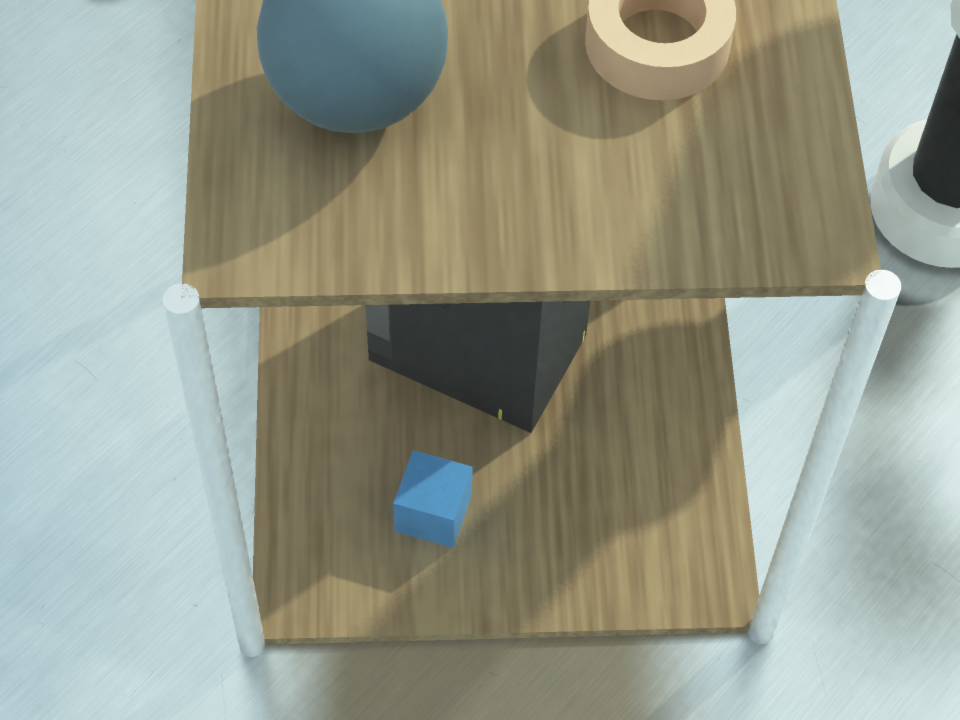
the cube at [433, 498] z distance from camera ... 94.0 cm
pixel [688, 97] distance to camera ... 72.8 cm
pixel [79, 178] camera distance ... 107.6 cm
